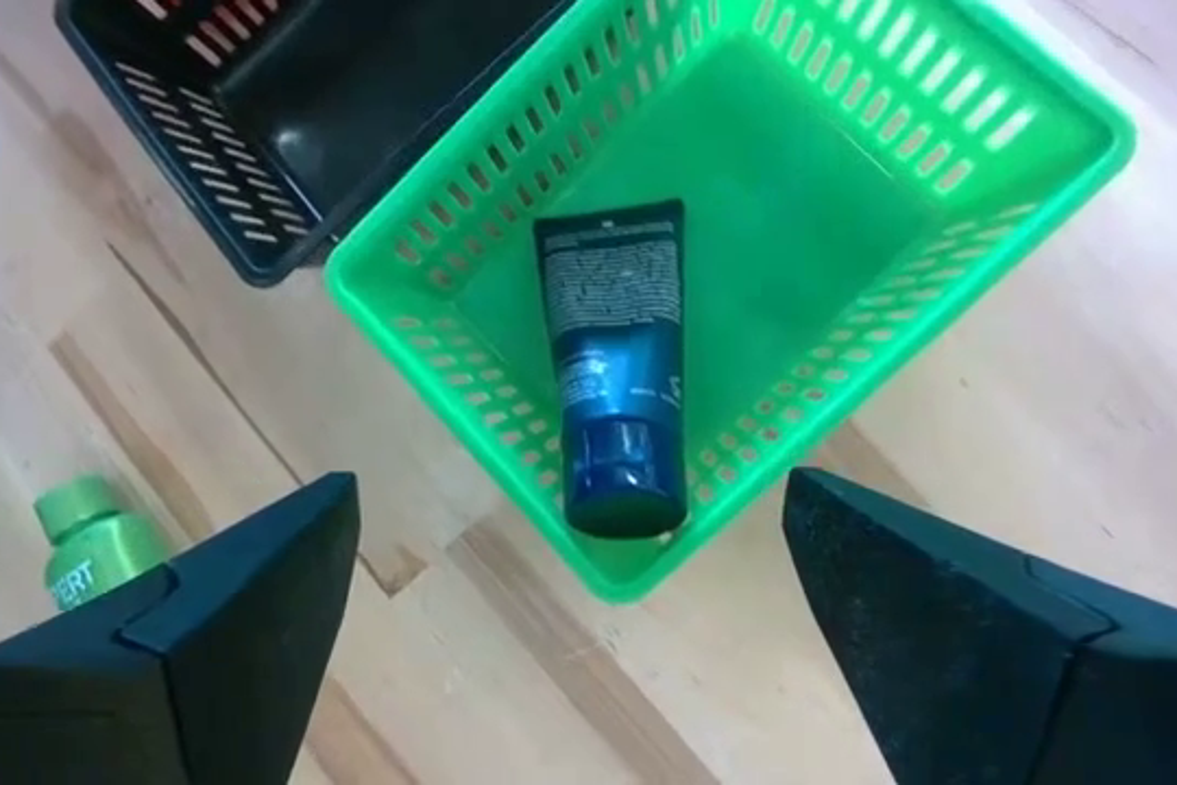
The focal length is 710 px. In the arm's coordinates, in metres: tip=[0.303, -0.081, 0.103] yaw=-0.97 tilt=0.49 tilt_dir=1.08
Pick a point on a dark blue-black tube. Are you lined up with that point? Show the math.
Dark blue-black tube: at (609, 251)
Spot straight below the gripper: (625, 494)
Offset right in the picture: about -0.009 m
Offset up in the picture: about 0.065 m
Picture right, in the arm's axes = (cos(yaw), sin(yaw)) = (cos(-0.97), sin(-0.97)) = (0.565, -0.825)
Picture up, in the arm's axes = (-sin(yaw), cos(yaw)) = (0.825, 0.565)
Move = offset right * picture right + offset up * picture up = -0.009 * (0.565, -0.825) + 0.065 * (0.825, 0.565) = (0.049, 0.044) m
Target = tip + move = (0.303, -0.081) + (0.049, 0.044) = (0.352, -0.037) m
Distance to move = sqrt(0.049^2 + 0.044^2) = 0.066 m
Lined up (within 0.02 m)? 0.066 >= 0.02, so no
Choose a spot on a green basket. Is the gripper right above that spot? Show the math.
Green basket: at (877, 142)
Spot straight below the gripper: (625, 494)
Offset right in the picture: about 0.067 m
Offset up in the picture: about 0.097 m
Picture right, in the arm's axes = (cos(yaw), sin(yaw)) = (cos(-0.97), sin(-0.97)) = (0.565, -0.825)
Picture up, in the arm's axes = (-sin(yaw), cos(yaw)) = (0.825, 0.565)
Move = offset right * picture right + offset up * picture up = 0.067 * (0.565, -0.825) + 0.097 * (0.825, 0.565) = (0.118, 0.000) m
Target = tip + move = (0.303, -0.081) + (0.118, 0.000) = (0.421, -0.081) m
Distance to move = sqrt(0.118^2 + 0.000^2) = 0.118 m
Lined up (within 0.02 m)? 0.118 >= 0.02, so no
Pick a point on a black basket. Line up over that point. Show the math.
Black basket: at (286, 99)
Spot straight below the gripper: (625, 494)
Offset right in the picture: about -0.121 m
Offset up in the picture: about 0.130 m
Picture right, in the arm's axes = (cos(yaw), sin(yaw)) = (cos(-0.97), sin(-0.97)) = (0.565, -0.825)
Picture up, in the arm's axes = (-sin(yaw), cos(yaw)) = (0.825, 0.565)
Move = offset right * picture right + offset up * picture up = -0.121 * (0.565, -0.825) + 0.130 * (0.825, 0.565) = (0.039, 0.173) m
Target = tip + move = (0.303, -0.081) + (0.039, 0.173) = (0.342, 0.092) m
Distance to move = sqrt(0.039^2 + 0.173^2) = 0.177 m
Lined up before moving (within 0.02 m)? 0.177 >= 0.02, so no
